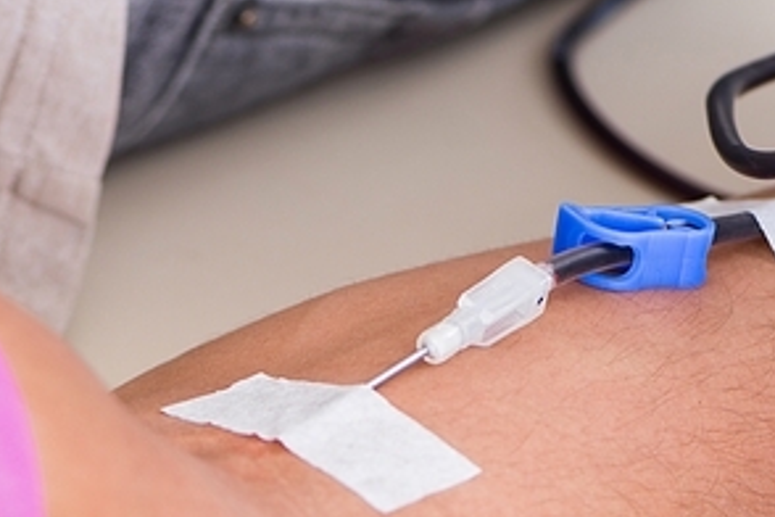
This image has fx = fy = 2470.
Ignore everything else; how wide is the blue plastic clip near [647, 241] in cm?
1.8 centimeters

